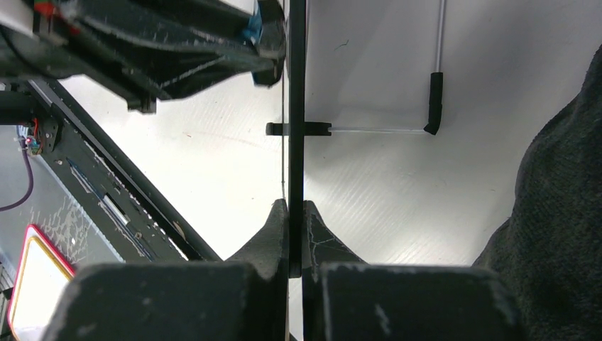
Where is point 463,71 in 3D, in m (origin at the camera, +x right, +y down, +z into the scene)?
(0.139, -0.084, 0.257)

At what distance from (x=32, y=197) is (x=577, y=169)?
0.856 m

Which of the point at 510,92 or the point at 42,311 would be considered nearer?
the point at 510,92

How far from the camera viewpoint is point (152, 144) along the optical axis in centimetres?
45.0

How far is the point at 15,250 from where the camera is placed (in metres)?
0.714

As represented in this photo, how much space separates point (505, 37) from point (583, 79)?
0.062 m

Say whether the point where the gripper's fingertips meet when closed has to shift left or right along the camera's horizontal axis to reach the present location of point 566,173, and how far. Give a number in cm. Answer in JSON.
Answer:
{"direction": "right", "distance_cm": 10.7}

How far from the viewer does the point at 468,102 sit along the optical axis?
259 millimetres

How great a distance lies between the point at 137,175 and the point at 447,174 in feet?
1.429

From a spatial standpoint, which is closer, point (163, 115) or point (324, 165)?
point (324, 165)

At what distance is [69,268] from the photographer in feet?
1.971

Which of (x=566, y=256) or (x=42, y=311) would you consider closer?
(x=566, y=256)

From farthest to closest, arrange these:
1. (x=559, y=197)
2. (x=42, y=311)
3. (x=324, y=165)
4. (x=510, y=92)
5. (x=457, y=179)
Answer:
1. (x=42, y=311)
2. (x=324, y=165)
3. (x=457, y=179)
4. (x=510, y=92)
5. (x=559, y=197)

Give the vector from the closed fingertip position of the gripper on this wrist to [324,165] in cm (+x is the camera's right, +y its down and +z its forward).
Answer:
(2.8, -2.4, 17.8)

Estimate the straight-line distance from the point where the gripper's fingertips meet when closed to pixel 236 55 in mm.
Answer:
112

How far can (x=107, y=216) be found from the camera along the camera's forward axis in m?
0.524

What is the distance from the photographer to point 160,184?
454mm

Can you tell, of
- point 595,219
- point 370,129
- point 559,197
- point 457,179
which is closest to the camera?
point 595,219

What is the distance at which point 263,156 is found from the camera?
0.362 metres

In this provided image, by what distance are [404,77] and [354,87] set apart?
0.047 metres

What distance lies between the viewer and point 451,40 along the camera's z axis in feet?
0.847

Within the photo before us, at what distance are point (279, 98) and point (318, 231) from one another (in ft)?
0.862

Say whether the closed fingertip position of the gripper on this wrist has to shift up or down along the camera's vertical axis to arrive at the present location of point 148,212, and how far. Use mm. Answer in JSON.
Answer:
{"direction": "down", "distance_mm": 46}

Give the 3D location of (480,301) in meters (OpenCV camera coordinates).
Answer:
(0.019, 0.014, 0.032)

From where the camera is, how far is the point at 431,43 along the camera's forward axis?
0.265 m

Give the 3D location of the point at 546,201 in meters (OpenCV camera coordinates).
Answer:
(0.107, 0.013, 0.132)

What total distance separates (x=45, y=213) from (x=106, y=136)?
28.2 cm
